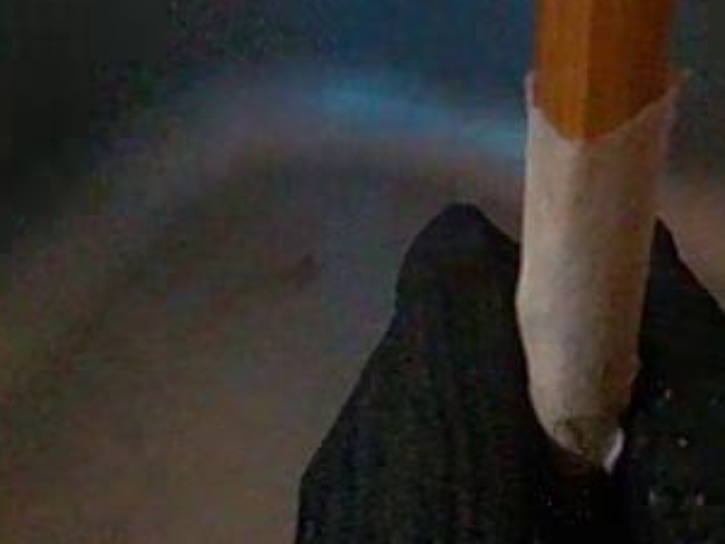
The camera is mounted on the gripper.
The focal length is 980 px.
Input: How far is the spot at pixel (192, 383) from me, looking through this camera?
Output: It's roughly 31.3 cm from the lens.
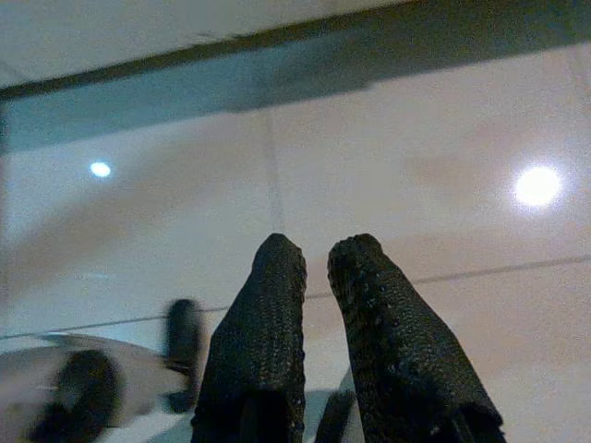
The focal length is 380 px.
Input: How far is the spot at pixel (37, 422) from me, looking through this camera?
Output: It's roughly 27.5 cm from the lens.
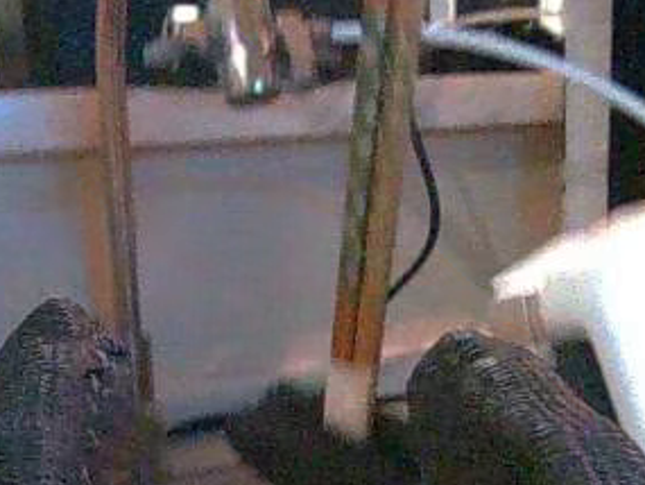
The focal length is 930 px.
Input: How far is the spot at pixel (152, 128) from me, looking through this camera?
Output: It's roughly 54.8 cm from the lens.
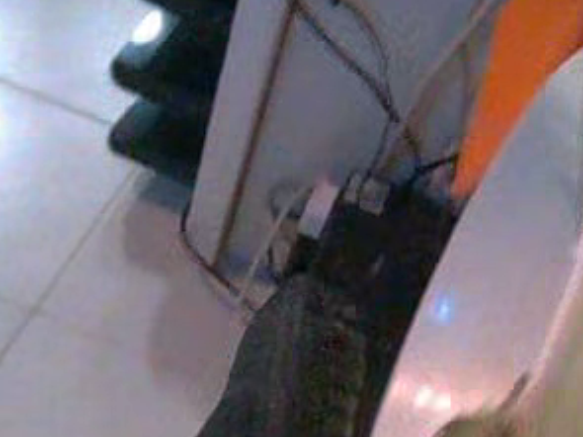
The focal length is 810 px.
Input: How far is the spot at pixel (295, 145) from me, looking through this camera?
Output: It's roughly 71.0 cm from the lens.
